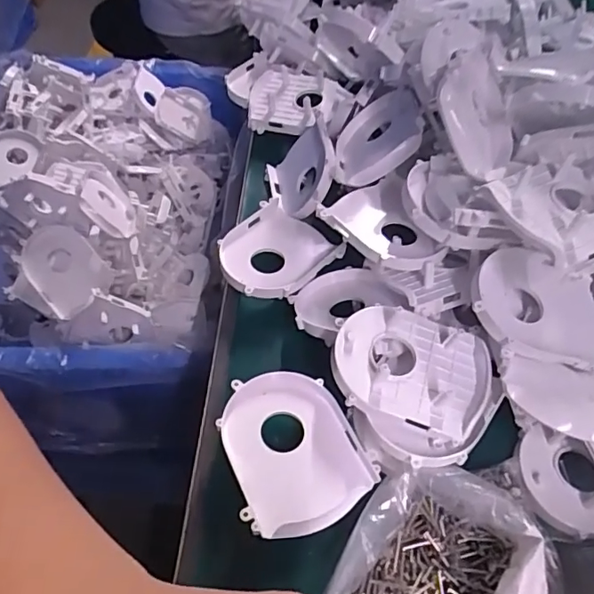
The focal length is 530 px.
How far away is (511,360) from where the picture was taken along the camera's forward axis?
0.28 metres

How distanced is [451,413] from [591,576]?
99mm

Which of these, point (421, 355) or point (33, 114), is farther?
point (33, 114)

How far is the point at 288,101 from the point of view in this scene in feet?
1.47

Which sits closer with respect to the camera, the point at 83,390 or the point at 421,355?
the point at 421,355

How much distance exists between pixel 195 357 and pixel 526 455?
30.2 centimetres

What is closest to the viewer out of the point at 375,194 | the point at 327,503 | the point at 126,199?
the point at 327,503

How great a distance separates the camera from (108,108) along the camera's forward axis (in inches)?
28.88

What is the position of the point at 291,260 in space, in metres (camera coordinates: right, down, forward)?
(-0.004, -0.025, 0.363)

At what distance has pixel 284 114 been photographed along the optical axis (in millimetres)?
445

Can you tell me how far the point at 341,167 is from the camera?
385mm

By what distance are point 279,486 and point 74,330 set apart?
32.1 cm

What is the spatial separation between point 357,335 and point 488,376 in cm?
7.2

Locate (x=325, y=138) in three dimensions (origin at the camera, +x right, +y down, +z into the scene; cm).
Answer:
(2.1, -11.7, 38.7)

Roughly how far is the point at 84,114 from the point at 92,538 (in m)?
0.63

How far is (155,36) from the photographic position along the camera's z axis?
1.05 meters

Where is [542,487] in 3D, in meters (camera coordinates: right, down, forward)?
(0.132, 0.102, 0.283)

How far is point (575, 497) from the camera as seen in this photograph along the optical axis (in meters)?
0.28

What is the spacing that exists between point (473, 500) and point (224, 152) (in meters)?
0.63

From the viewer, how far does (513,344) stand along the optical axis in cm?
28.0

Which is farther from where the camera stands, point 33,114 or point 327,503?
point 33,114

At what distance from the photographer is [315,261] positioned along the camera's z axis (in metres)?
0.36

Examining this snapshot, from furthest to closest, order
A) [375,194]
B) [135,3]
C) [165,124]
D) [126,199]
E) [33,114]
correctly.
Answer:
[135,3], [165,124], [33,114], [126,199], [375,194]
